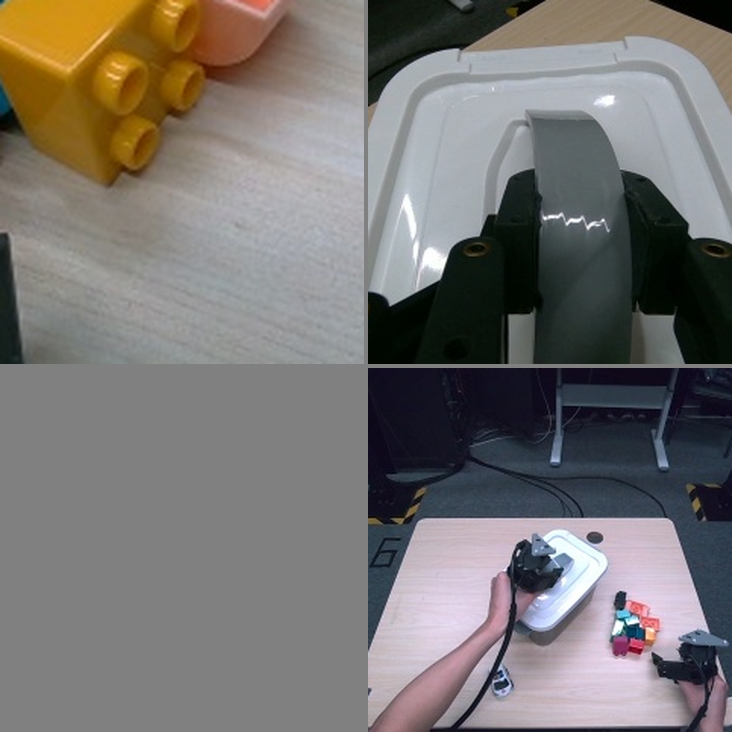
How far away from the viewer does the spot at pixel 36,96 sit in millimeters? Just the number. 101
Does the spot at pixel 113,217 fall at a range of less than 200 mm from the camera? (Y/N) Y
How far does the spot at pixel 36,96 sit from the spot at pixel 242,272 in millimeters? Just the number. 46
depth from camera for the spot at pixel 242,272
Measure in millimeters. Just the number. 106
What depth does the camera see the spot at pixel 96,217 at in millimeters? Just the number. 114
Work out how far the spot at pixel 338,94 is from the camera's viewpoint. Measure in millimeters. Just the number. 125
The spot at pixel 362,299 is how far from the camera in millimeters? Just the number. 101
